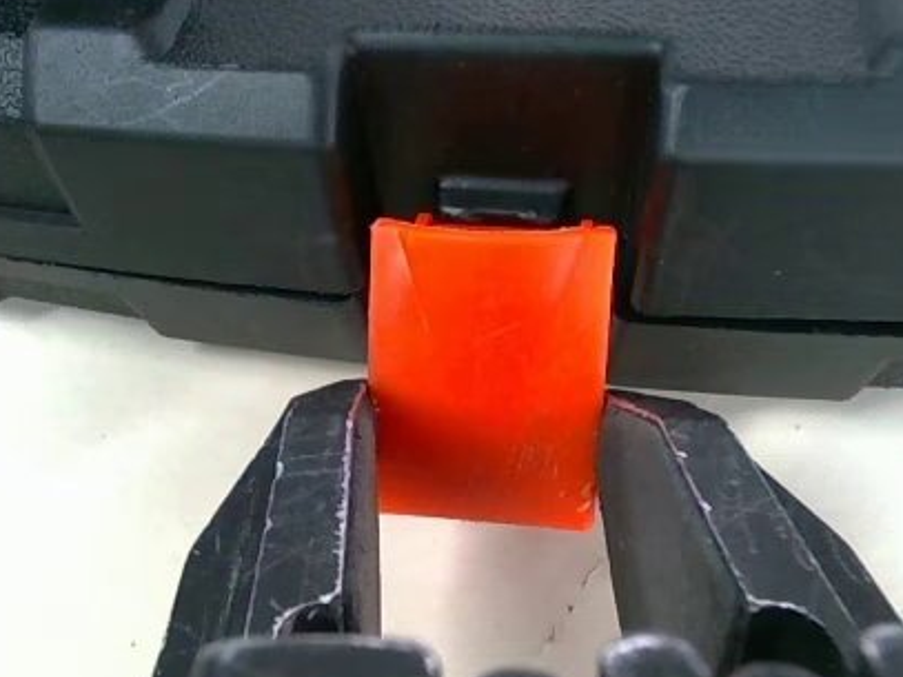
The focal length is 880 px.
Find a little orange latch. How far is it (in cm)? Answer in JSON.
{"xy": [489, 318], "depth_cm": 10.1}
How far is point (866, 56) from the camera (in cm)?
9.2
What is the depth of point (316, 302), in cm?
12.2
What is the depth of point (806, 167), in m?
0.091
